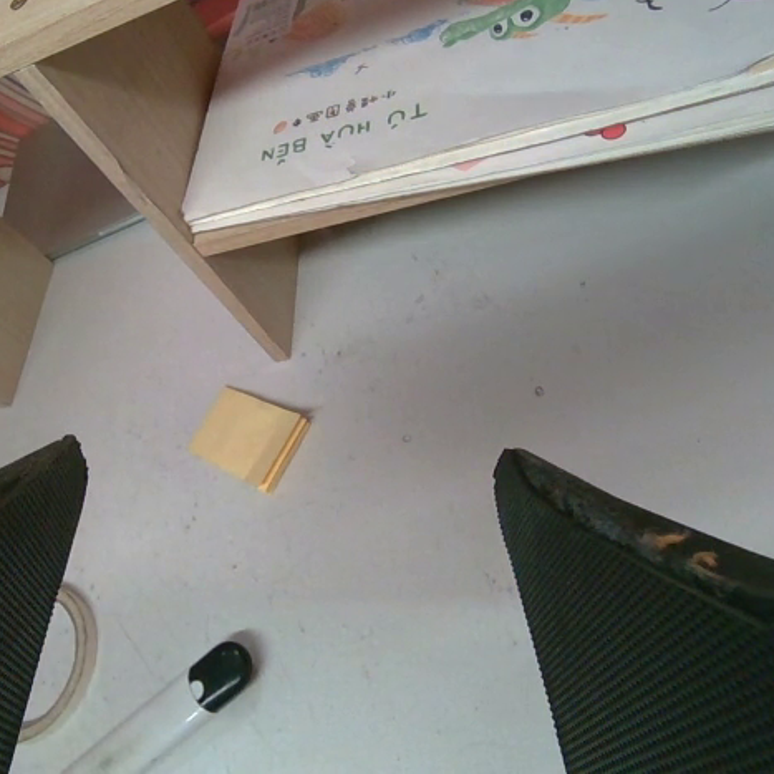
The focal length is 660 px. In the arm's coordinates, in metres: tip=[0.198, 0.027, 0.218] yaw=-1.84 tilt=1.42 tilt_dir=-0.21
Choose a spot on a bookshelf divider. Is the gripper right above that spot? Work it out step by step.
Bookshelf divider: at (184, 145)
Where the gripper would land: (473, 626)
Gap right in the picture: about -0.096 m
Gap up in the picture: about 0.228 m
Picture right, in the arm's axes = (cos(yaw), sin(yaw)) = (cos(-1.84), sin(-1.84)) = (-0.266, -0.964)
Picture up, in the arm's axes = (-sin(yaw), cos(yaw)) = (0.964, -0.266)
Move = gap right * picture right + gap up * picture up = -0.096 * (-0.266, -0.964) + 0.228 * (0.964, -0.266) = (0.245, 0.032) m
Goal = tip + move = (0.198, 0.027) + (0.245, 0.032) = (0.443, 0.059) m
Length of the move = sqrt(0.245^2 + 0.032^2) = 0.247 m
Lined up (within 0.02 m)? 0.247 >= 0.02, so no
